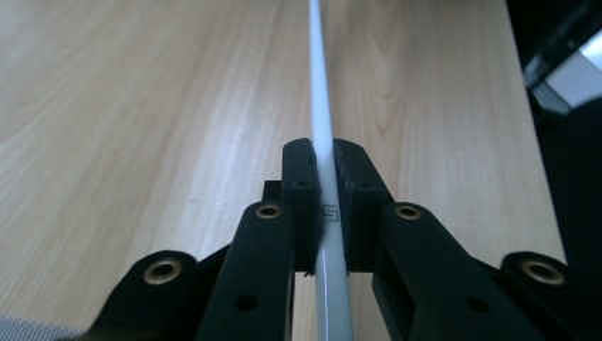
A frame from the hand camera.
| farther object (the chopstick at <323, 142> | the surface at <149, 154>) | the surface at <149, 154> |
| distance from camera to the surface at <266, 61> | 221 mm |
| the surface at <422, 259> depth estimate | 60 mm |
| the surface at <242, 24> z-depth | 239 mm |
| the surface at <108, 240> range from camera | 162 mm |
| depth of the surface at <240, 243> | 66 mm |
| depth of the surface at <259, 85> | 211 mm |
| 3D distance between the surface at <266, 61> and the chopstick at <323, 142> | 121 mm |
